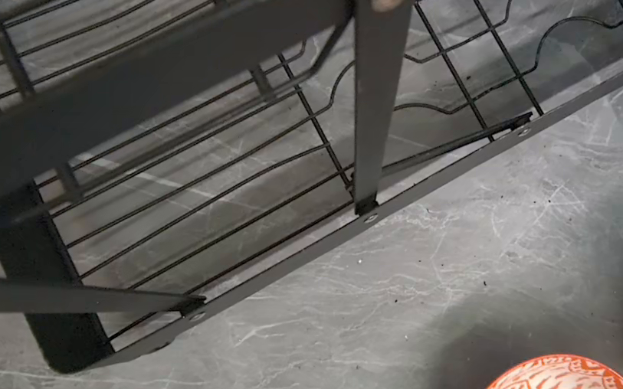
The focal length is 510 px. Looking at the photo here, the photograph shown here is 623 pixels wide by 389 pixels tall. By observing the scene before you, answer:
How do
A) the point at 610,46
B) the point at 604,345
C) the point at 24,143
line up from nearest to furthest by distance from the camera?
the point at 24,143 < the point at 604,345 < the point at 610,46

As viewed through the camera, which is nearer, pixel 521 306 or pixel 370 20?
pixel 370 20

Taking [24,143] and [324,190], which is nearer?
[24,143]

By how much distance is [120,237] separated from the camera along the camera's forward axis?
337mm

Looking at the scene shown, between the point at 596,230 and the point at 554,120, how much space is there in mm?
74

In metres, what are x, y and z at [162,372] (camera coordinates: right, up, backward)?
(-0.081, -0.096, -0.322)

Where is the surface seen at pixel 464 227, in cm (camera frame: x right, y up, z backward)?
(9.8, -1.9, -31.7)

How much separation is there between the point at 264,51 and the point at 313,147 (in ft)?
0.79

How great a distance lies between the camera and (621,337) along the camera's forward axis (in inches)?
11.58

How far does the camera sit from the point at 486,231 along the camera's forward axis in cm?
31.5

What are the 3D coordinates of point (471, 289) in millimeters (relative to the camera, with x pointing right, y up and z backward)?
(101, -56, -310)

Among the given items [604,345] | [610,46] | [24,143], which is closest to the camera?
[24,143]

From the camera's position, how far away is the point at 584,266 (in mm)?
304

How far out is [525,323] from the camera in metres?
0.30

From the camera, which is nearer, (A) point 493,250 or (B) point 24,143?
(B) point 24,143

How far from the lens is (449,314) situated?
30.9 cm

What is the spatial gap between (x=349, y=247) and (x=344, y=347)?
0.185 ft

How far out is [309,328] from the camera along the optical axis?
1.041 feet

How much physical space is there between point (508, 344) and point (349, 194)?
0.439 feet

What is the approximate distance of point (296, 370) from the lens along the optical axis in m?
0.31

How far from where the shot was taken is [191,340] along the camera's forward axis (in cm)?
32.4

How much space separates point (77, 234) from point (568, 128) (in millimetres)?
311

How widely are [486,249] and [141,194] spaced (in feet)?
0.69
